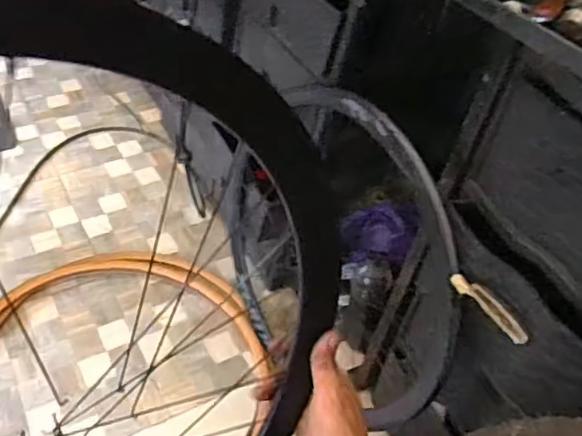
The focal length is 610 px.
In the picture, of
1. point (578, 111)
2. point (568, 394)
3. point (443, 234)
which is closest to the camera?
point (578, 111)

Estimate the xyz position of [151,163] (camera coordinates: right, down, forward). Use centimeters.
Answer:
(-41.5, -16.2, 173.4)

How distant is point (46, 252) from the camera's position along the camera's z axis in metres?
1.440

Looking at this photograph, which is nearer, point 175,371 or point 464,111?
point 464,111

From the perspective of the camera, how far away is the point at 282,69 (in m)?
1.200

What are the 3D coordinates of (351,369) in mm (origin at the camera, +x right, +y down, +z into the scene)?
(121, 320, 1344)

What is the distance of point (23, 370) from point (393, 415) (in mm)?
755

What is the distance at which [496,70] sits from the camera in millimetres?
810

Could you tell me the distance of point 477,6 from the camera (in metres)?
0.781

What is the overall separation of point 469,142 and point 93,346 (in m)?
0.924

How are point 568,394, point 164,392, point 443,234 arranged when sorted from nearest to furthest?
point 568,394 < point 443,234 < point 164,392

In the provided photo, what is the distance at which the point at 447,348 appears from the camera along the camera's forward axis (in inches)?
37.77

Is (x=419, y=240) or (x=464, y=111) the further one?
(x=419, y=240)

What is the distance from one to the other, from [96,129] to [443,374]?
1.378 meters

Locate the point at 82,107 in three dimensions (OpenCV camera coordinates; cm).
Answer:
(-70.3, -37.2, 194.3)

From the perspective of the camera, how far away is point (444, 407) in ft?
3.577

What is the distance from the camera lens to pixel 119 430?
1.178 metres

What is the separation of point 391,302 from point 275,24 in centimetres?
57.4

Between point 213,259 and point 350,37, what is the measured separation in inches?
28.77

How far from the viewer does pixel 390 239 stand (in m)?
1.251

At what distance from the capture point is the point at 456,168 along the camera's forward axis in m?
0.910

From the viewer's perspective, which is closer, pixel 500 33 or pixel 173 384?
pixel 500 33

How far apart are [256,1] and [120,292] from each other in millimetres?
738
